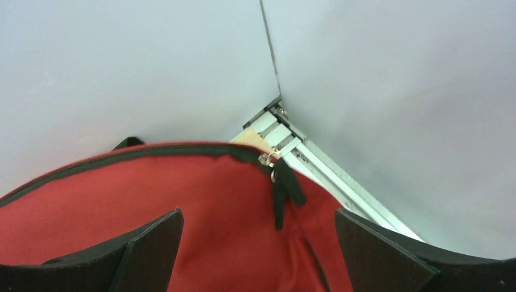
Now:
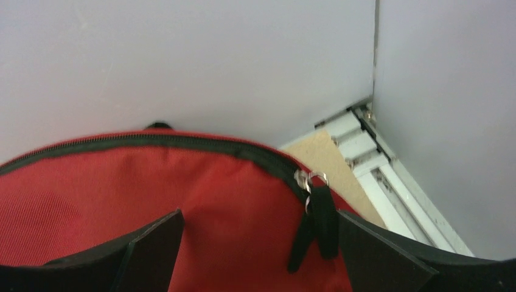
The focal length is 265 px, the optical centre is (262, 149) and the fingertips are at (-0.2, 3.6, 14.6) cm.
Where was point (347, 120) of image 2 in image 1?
[266, 117]
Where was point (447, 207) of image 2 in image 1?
[345, 164]
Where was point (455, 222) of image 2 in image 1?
[351, 173]
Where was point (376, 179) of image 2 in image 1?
[295, 156]
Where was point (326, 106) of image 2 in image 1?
[248, 110]
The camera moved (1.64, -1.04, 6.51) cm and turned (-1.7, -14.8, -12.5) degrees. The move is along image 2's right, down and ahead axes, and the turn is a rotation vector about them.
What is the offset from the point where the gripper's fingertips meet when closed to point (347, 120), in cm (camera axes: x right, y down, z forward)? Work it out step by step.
Match in image 1: (266, 117)
Lens distortion: small
With the camera's turn undone = (266, 117) rotated by (1.7, 14.8, 12.5) degrees = (344, 117)
Shift in x = 344 - 347 = -3 px, too small to triangulate
Depth ≈ 29.2 cm
Right of the camera = (x - centre x) * depth / focal length = (347 - 262) * 29.2 / 265 = 9.4 cm
Down from the camera = (y - centre y) * depth / focal length = (120 - 149) * 29.2 / 265 = -3.2 cm
From the fingertips = (right, down, depth) - fingertips = (9.4, -3.2, 29.2) - (-0.2, 3.6, 14.6) = (9.6, -6.8, 14.6) cm
Would the fingertips close on that exact spot? no
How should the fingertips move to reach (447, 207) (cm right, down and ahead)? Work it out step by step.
Match in image 1: (345, 164)
Lens distortion: small, but the point shifts too little to triangulate reliably
Depth ≈ 21.8 cm
Right of the camera ≈ 15.4 cm
Down from the camera ≈ 4.9 cm
From the fingertips = (right, down, depth) - fingertips = (15.4, 4.9, 21.8) - (-0.2, 3.6, 14.6) = (15.6, 1.3, 7.2) cm
Would the fingertips close on that exact spot? no
